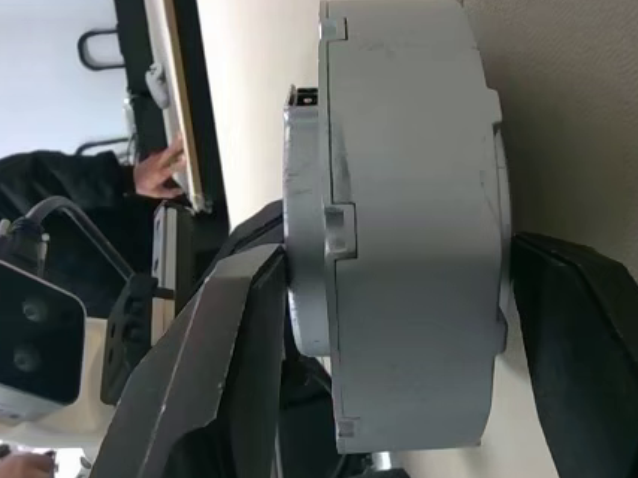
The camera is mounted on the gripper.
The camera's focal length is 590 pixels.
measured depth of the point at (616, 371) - 7 cm
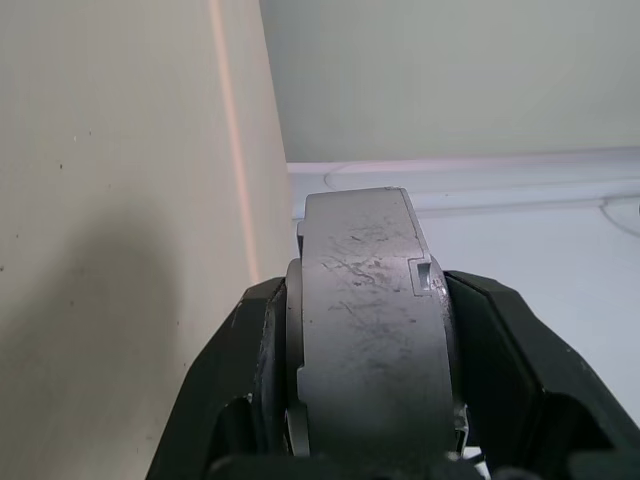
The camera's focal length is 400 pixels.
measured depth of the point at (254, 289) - 9 cm
